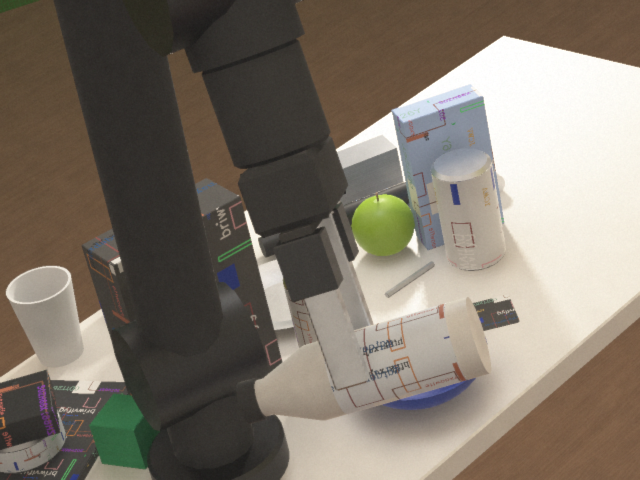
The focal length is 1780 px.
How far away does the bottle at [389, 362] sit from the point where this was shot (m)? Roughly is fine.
1.2
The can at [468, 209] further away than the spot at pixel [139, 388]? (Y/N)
Y.
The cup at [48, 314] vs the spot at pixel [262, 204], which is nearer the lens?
spot at pixel [262, 204]
